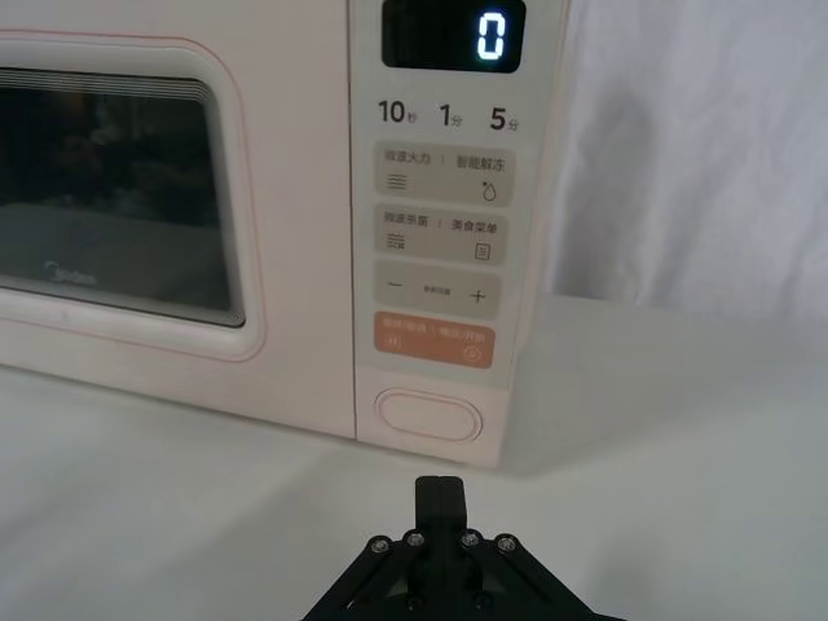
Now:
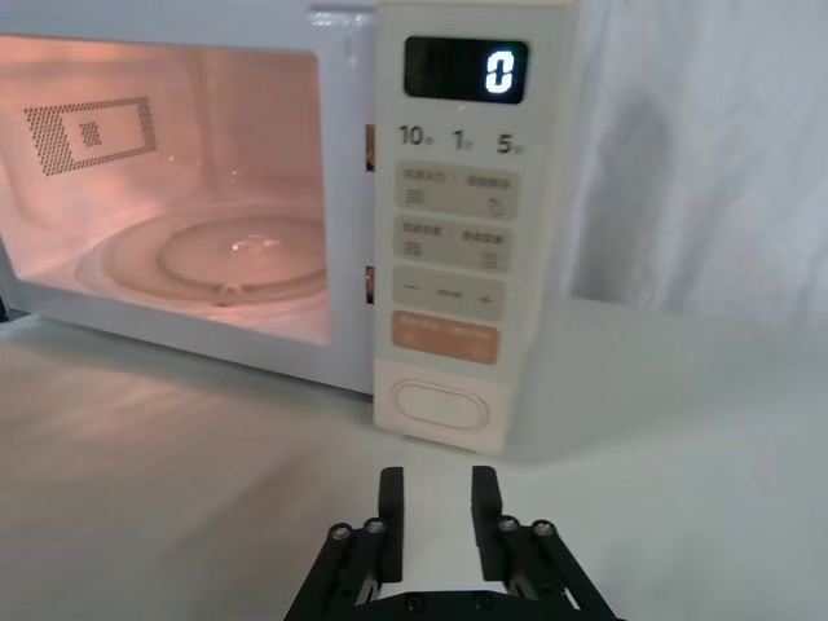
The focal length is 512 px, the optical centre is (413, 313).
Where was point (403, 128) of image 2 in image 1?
[382, 104]
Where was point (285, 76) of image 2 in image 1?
hidden
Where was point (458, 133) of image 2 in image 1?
[445, 108]
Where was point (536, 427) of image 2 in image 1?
[531, 434]
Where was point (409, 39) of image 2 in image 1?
[387, 2]
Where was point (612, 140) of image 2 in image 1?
[593, 132]
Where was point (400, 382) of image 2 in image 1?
[384, 391]
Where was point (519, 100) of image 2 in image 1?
[514, 68]
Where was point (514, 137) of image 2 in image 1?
[508, 111]
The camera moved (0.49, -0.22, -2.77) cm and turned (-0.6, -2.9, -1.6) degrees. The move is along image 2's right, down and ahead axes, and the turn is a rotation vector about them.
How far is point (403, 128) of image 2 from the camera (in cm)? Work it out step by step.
Match in image 1: (382, 104)
Lens distortion: small
With the camera's turn undone = (382, 104) rotated by (0.6, 2.9, 1.6) degrees = (414, 98)
Parallax in y = 98 - 128 = -30 px
Pixels from centre = 98 - 313 = -215 px
Depth = (focal length * move down - pixels from centre * move ahead) / parallax = (512 * (-0.22) - (-215) * (-2.77)) / (-30) = (-112.64 - 595.55) / (-30) = -708.19 / (-30) = 23.6 cm
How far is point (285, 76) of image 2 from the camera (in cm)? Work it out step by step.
Match in image 1: hidden, so can't triangulate
Estimated depth ~ 55.2 cm
